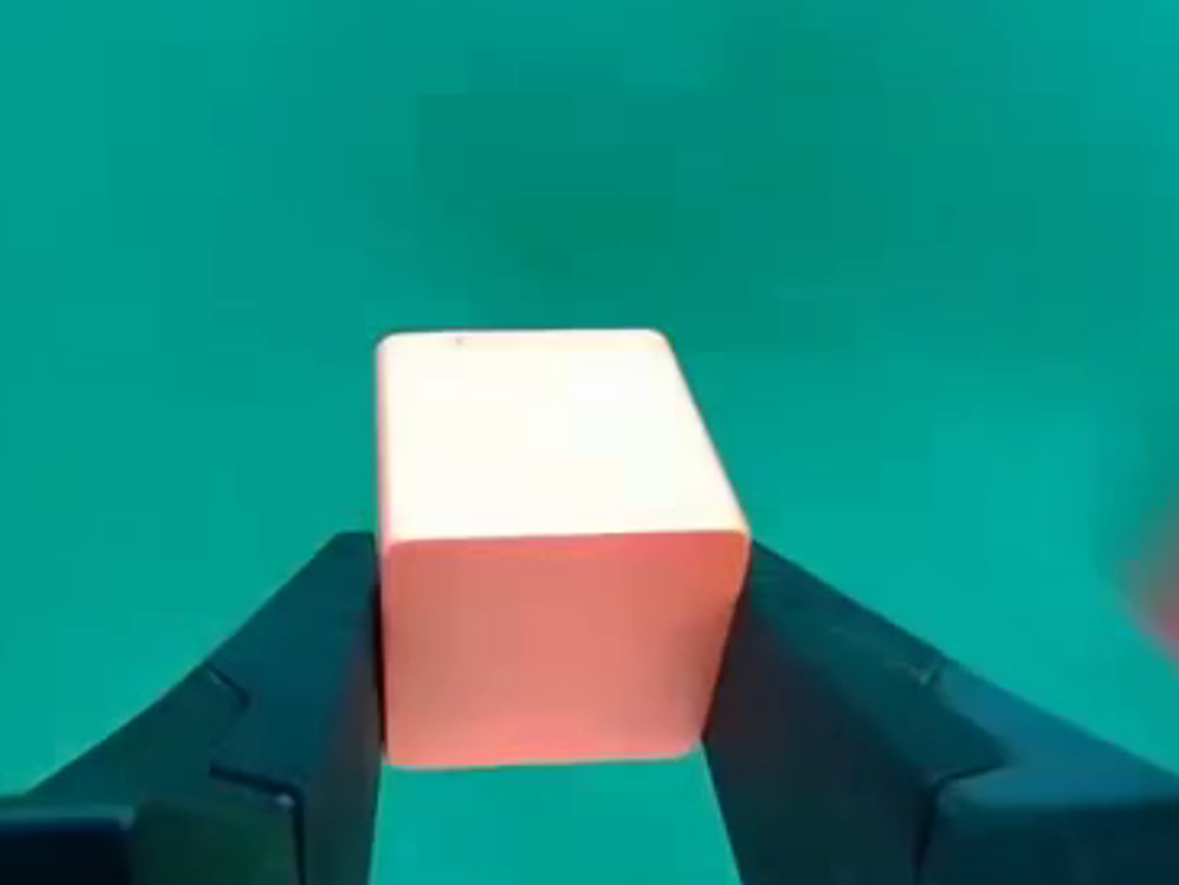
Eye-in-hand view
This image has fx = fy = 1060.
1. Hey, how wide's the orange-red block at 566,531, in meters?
about 0.029 m
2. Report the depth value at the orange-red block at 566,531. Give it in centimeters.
about 8.4 cm
